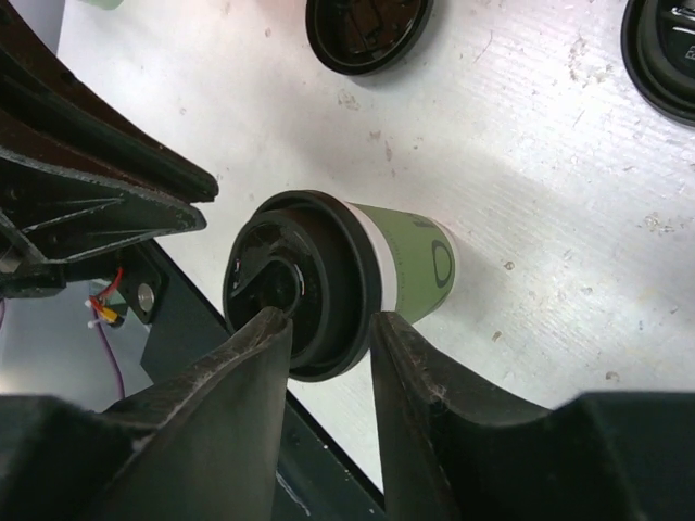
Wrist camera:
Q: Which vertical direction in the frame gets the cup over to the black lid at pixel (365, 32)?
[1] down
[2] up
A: [2] up
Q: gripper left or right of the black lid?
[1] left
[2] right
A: [1] left
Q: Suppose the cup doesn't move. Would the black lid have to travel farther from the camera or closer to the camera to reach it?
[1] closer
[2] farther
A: [1] closer
